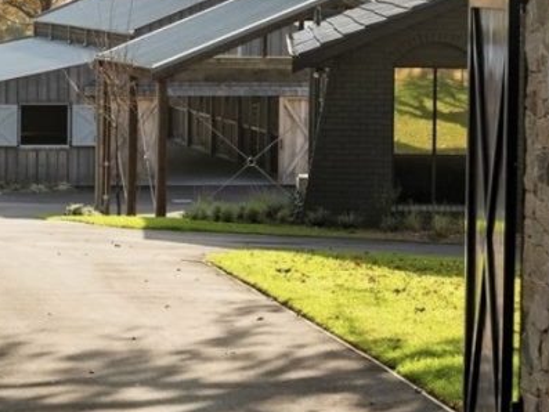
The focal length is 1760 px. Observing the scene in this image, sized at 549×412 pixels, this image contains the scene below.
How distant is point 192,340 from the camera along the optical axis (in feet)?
47.7

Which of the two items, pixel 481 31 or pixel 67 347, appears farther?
pixel 67 347

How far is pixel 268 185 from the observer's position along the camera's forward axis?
3922 cm

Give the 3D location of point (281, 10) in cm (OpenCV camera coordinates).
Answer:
(14, -391, 3519)

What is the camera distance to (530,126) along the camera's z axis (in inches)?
354

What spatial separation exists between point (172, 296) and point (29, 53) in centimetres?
3253

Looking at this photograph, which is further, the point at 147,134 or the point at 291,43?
the point at 147,134

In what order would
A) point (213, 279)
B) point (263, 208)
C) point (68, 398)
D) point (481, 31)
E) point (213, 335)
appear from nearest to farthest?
point (481, 31) < point (68, 398) < point (213, 335) < point (213, 279) < point (263, 208)

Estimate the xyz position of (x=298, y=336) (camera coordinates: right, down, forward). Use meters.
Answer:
(0.19, 1.09, 14.87)

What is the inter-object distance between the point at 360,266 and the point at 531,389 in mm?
11801

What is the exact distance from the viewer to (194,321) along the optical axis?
15.6 m

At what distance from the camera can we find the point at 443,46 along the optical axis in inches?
1124

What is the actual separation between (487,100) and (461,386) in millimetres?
3352

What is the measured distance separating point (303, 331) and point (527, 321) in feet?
20.6

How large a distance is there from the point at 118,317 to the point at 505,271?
7.03 meters

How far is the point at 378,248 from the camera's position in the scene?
986 inches

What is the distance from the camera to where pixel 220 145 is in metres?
45.6

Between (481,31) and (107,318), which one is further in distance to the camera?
(107,318)

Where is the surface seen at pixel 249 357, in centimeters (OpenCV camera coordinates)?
(-20, 118, 1381)

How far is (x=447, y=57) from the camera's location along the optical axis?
93.6ft

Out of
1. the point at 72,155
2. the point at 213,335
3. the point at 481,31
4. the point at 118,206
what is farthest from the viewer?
the point at 72,155

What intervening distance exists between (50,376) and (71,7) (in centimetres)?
4088

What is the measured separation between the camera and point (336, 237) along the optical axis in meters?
27.3
